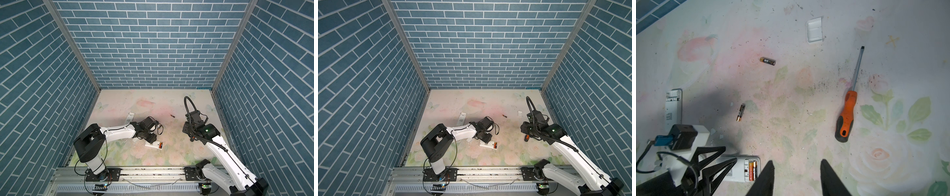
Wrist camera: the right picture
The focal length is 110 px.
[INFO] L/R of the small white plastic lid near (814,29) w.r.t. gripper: Right
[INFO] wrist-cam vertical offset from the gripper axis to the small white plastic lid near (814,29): Up by 12 cm
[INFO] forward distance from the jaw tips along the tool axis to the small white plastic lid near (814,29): 26 cm
